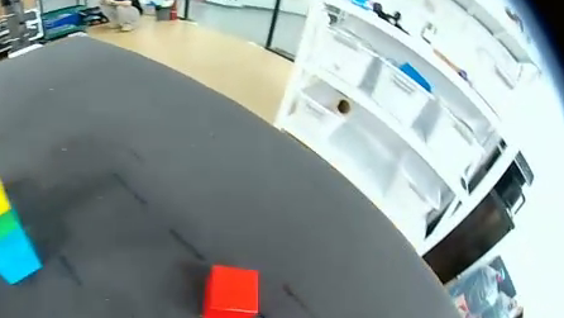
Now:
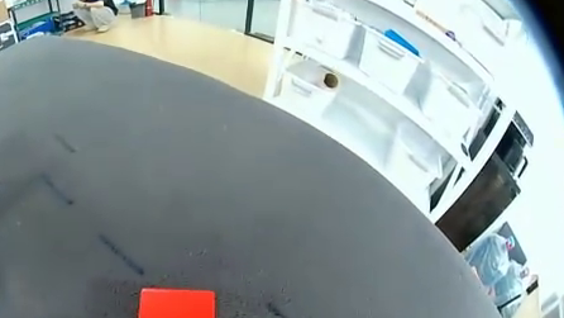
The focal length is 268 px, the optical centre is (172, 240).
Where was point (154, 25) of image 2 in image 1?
[178, 30]
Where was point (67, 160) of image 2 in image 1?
[135, 165]
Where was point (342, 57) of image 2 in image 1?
[356, 85]
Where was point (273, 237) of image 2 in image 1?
[291, 244]
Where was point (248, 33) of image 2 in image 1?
[268, 48]
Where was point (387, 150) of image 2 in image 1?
[390, 177]
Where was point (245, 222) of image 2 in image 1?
[273, 231]
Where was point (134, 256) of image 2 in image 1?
[196, 247]
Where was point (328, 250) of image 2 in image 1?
[328, 257]
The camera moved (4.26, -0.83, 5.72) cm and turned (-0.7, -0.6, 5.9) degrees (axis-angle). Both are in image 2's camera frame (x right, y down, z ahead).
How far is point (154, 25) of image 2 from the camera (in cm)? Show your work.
Match in image 1: (178, 30)
Lens distortion: too large to triangulate
Depth ≈ 267.4 cm
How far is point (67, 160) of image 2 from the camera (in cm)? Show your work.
Match in image 1: (135, 165)
Lens distortion: too large to triangulate
Depth ≈ 19.4 cm
